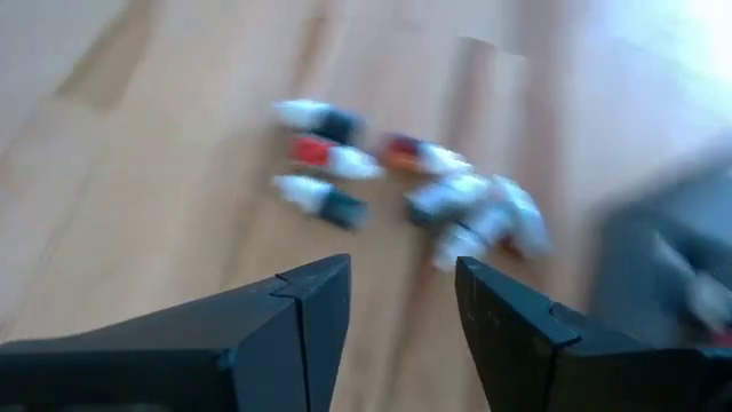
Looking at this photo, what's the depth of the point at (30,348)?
37mm

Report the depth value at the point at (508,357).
73mm

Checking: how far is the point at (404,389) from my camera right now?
194mm

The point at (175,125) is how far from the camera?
205mm

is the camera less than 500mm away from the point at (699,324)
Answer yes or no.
Yes

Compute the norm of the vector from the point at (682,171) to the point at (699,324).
107mm

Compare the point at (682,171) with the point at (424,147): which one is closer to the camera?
The point at (424,147)

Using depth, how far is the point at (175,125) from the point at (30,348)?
193mm

